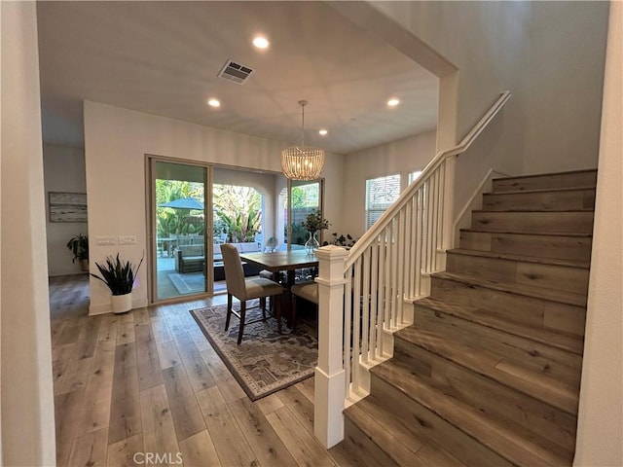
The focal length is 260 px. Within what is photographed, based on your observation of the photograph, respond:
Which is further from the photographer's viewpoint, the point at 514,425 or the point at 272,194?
the point at 272,194

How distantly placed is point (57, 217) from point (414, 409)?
7.36 meters

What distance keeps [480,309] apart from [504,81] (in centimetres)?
236

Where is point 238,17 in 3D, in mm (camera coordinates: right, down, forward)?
(-534, -1567, 1904)

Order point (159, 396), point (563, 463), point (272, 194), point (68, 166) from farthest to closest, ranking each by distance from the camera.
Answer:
point (272, 194) → point (68, 166) → point (159, 396) → point (563, 463)

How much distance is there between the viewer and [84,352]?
2.49 m

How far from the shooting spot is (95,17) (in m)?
1.89

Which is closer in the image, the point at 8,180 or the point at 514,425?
the point at 8,180

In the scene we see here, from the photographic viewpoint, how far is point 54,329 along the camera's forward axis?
296 cm

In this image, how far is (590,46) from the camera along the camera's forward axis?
106 inches

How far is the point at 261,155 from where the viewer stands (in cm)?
481

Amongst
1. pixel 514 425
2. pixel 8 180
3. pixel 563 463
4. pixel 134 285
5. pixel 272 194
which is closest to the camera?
pixel 8 180

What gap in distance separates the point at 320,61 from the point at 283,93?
2.48 ft

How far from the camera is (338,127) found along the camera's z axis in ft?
14.0

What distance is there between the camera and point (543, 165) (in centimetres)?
291

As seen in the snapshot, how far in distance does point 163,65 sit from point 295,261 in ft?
7.74

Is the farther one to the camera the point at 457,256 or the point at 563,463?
the point at 457,256

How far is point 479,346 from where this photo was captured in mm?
1482

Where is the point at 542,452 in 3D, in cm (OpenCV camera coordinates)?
(94, 89, 106)

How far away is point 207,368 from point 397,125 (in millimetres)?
4132

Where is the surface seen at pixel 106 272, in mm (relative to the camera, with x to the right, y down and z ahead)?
(-2640, 508, 3375)

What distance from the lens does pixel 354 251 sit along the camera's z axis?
157 cm

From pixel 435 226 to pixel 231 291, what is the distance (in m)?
2.17
